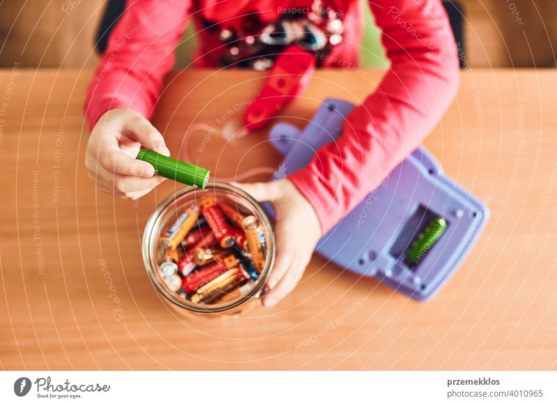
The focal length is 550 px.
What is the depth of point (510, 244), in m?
0.447
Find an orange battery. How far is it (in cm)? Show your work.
Position in the image: (220, 285)
Edges: (191, 301), (246, 272)
Apparent span = sqrt((246 - 191)^2 + (301 - 272)^2) = 62 px
Physical span ≈ 4.4 cm
Depth = focal length * physical span / apparent span = 550 * 4.4 / 62 = 39.0 cm
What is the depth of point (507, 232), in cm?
44.9
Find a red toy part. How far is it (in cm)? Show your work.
Position in the image: (281, 85)
Edges: (248, 129), (307, 51)
Apparent span = sqrt((307 - 248)^2 + (129 - 51)^2) = 98 px
Physical span ≈ 8.1 cm
Depth = focal length * physical span / apparent span = 550 * 8.1 / 98 = 45.5 cm
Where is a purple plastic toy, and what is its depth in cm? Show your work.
Position in the image: (391, 213)
Edges: (278, 124), (456, 266)
Apparent span = sqrt((456 - 278)^2 + (266 - 124)^2) = 228 px
Physical span ≈ 17.9 cm
Depth = focal length * physical span / apparent span = 550 * 17.9 / 228 = 43.2 cm
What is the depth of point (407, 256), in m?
0.435
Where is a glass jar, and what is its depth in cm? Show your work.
Position in the image: (167, 221)
Edges: (192, 188), (218, 314)
Apparent span = sqrt((218 - 192)^2 + (314 - 188)^2) = 129 px
Physical span ≈ 9.0 cm
Depth = focal length * physical span / apparent span = 550 * 9.0 / 129 = 38.4 cm
